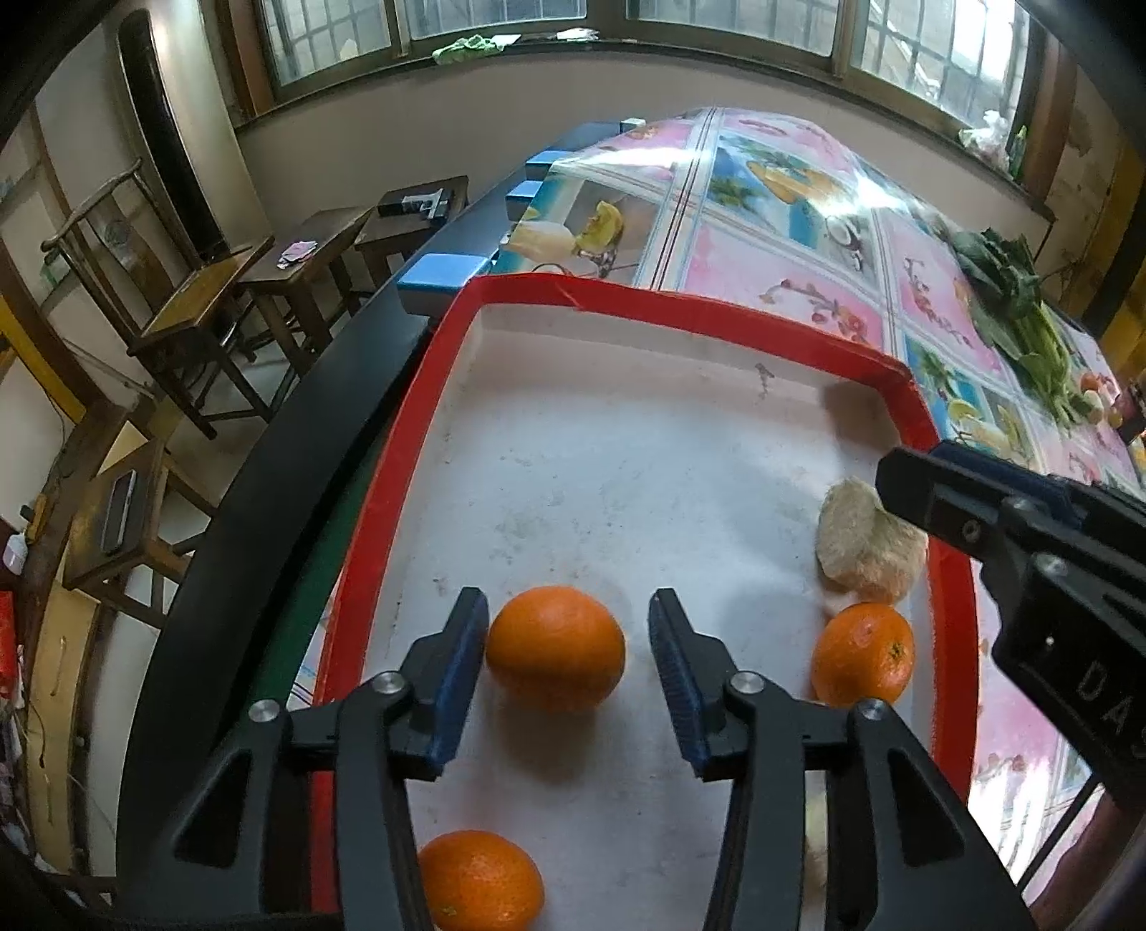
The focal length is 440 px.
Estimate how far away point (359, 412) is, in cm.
17.7
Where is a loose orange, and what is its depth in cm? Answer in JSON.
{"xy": [556, 649], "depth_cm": 9.4}
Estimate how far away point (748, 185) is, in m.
0.205
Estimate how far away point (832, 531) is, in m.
0.123
